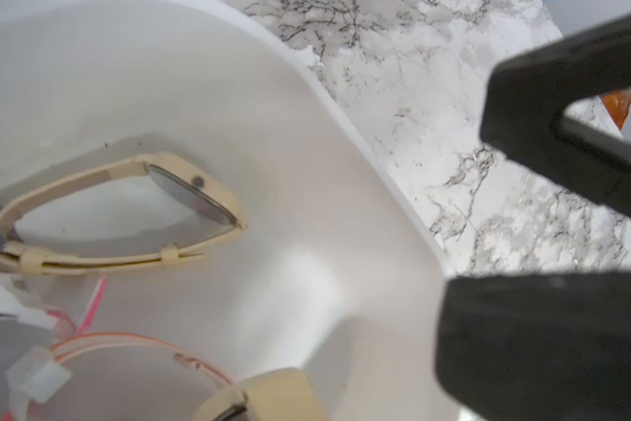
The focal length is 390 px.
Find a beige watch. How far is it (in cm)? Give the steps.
Location: (183, 181)
Opposite edges: (96, 168), (126, 271)
Span in pixels = sqrt((126 - 96)^2 + (271 - 168)^2) = 107 px
Real span: about 3.5 cm
Depth = focal length * real span / span in pixels = 390 * 3.5 / 107 = 12.8 cm
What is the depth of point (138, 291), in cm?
14.1
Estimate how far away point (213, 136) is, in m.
0.147
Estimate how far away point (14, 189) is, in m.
0.119
